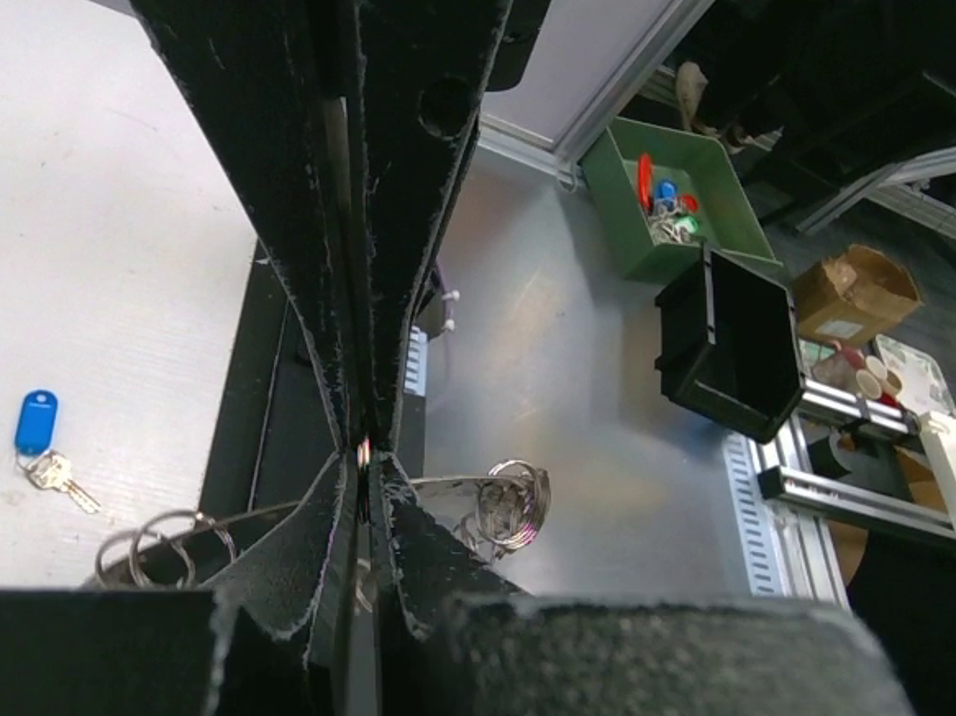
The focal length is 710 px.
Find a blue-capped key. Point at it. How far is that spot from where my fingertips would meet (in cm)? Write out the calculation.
Where the fingertips would meet: at (368, 469), depth ≈ 14.9 cm
Blue-capped key: at (41, 402), depth ≈ 48.0 cm
Forward = object depth − fingertip depth = 48.0 − 14.9 = 33.1 cm
Right of the fingertips ≈ -22.5 cm
Down from the fingertips ≈ -0.4 cm
Total distance = √(forward² + right² + down²) = √(33.1² + (-22.5)² + (-0.4)²) = 40.0 cm
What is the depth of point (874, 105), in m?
1.57
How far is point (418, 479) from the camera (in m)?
0.57
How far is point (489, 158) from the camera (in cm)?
80.9
